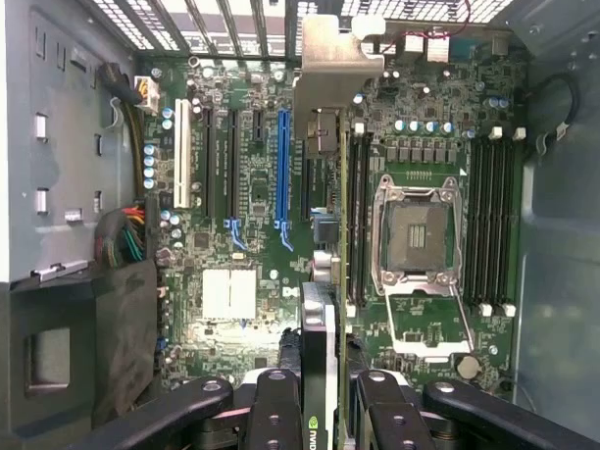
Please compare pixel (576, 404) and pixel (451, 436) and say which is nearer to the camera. pixel (451, 436)
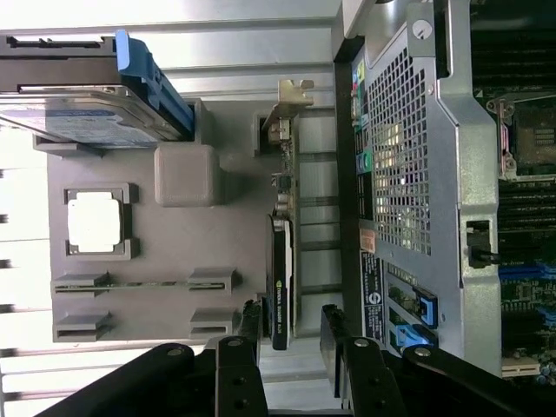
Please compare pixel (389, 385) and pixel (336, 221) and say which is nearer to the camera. pixel (389, 385)
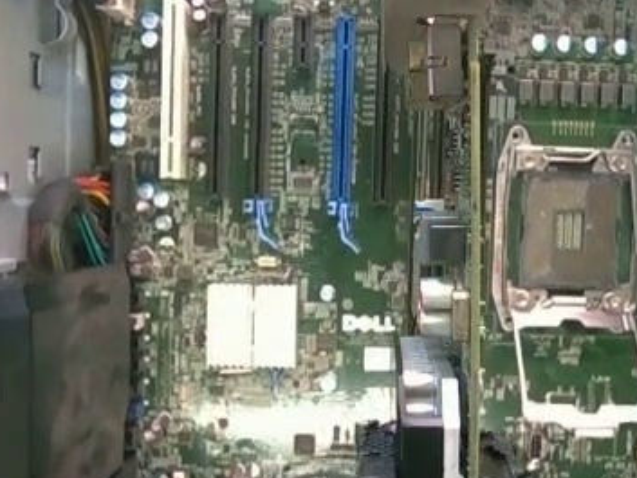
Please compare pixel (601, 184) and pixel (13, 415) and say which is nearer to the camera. pixel (13, 415)
